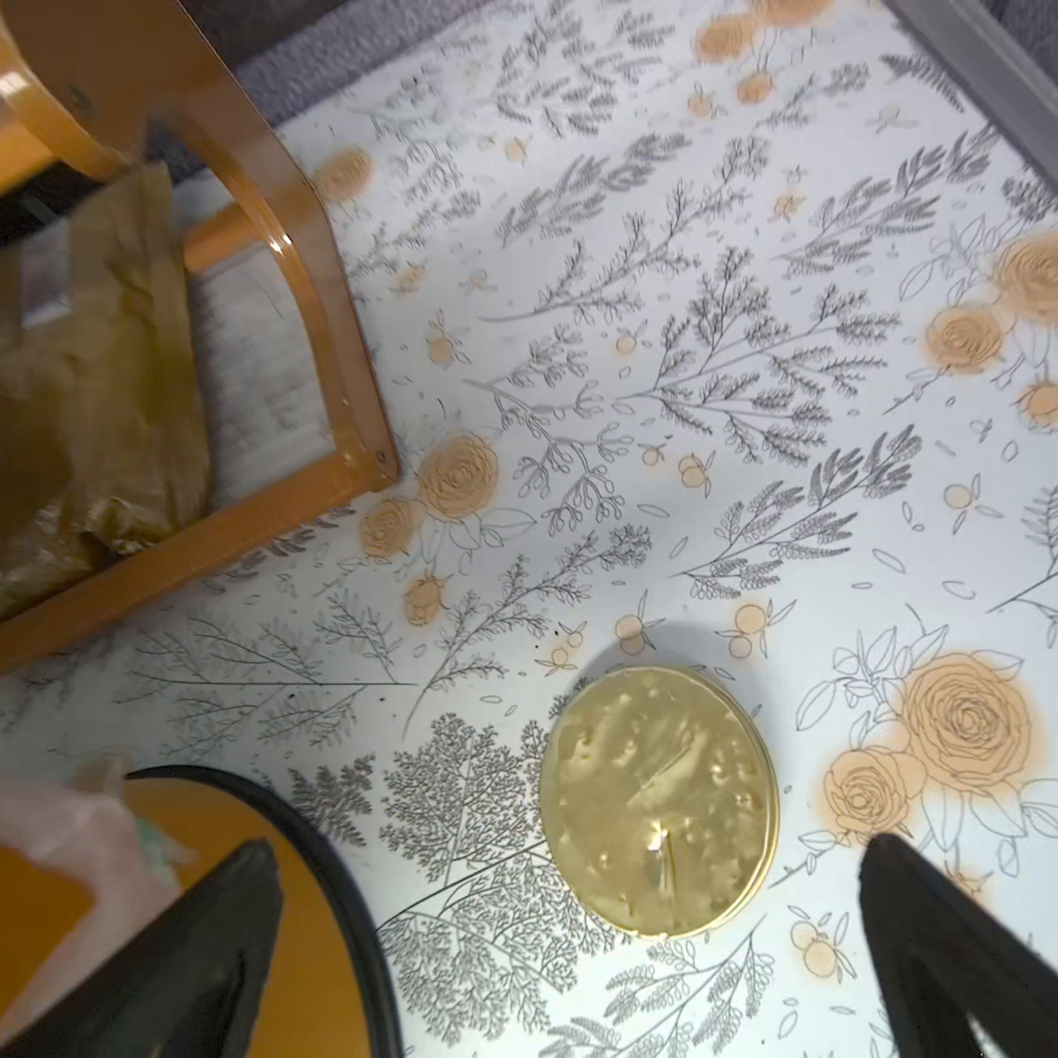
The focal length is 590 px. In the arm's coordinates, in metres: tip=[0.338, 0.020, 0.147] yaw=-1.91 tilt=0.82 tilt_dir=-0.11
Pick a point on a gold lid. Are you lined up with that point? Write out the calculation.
Gold lid: pixel (660, 801)
Going straight down, the gripper lands at: (651, 804)
Error right in the image ≈ 0.003 m
Error up in the image ≈ 0.001 m
Image right, in the arm's axes = (cos(yaw), sin(yaw)) = (cos(-1.91), sin(-1.91)) = (-0.333, -0.943)
Image up, in the arm's axes = (-sin(yaw), cos(yaw)) = (0.943, -0.333)
Move = error right · image right + error up · image up = 0.003 · (-0.333, -0.943) + 0.001 · (0.943, -0.333) = (0.000, -0.003) m
New position = tip + move = (0.338, 0.020) + (0.000, -0.003) = (0.338, 0.017) m
Distance to move = √(0.000² + (-0.003)²) = 0.003 m
Lined up (within 0.02 m)? 0.003 < 0.02, so yes
